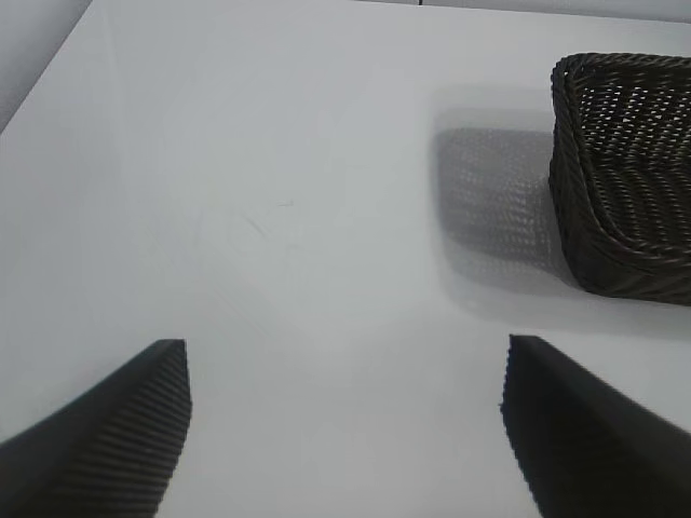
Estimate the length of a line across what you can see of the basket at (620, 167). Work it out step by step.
Physical span: about 18.8 cm
Edges: (620, 54), (620, 296)
Span in the image = 296 - 54 = 242 px
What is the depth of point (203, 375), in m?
0.36
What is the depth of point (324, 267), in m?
0.42
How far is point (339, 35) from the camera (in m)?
0.61
